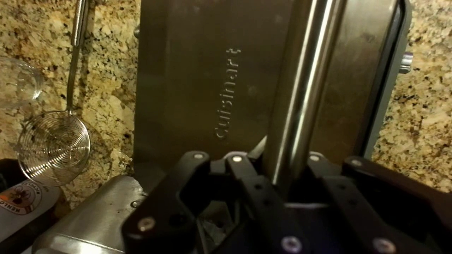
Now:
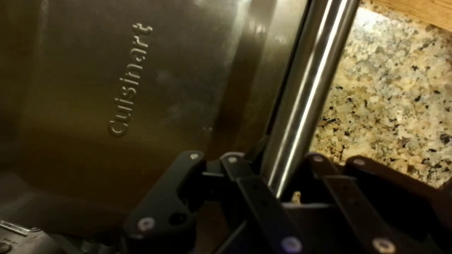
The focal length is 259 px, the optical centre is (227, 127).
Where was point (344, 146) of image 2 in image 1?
[422, 117]
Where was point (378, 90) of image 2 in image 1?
[451, 67]
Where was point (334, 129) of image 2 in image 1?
[414, 104]
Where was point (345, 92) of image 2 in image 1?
[422, 73]
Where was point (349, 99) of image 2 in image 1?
[426, 78]
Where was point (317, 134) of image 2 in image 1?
[398, 110]
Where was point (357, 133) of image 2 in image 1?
[434, 105]
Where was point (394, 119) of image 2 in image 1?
out of view
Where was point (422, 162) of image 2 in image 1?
out of view
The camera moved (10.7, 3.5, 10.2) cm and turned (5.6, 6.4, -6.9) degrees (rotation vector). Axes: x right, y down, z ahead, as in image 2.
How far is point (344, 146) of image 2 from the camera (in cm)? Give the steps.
Same point in image 1: (422, 117)
Lens distortion: small
Without the rotation = (422, 117) rotated by (-5.6, -6.4, 6.9) degrees = (379, 162)
Parallax in x = 379 − 344 = 35 px
Pixels from centre = 379 − 227 = 152 px
Depth = (focal length × move right − pixels from centre × move ahead) ÷ parallax = (259 × 10.7 − 152 × 10.2) ÷ 35 = (2771.3 − 1550.4) ÷ 35 = 1220.9 ÷ 35 = 34.9 cm
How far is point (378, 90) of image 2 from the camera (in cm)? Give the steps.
Same point in image 1: (451, 67)
Lens distortion: small
Without the rotation = (451, 67) rotated by (-5.6, -6.4, 6.9) degrees = (406, 120)
Parallax in y = 120 − 90 = 30 px
Pixels from centre = 120 − 127 = -7 px
Depth = (focal length × move down − pixels from centre × move ahead) ÷ parallax = (259 × 3.5 − (-7) × 10.2) ÷ 30 = (906.5 − (-71.4)) ÷ 30 = 977.9 ÷ 30 = 32.6 cm
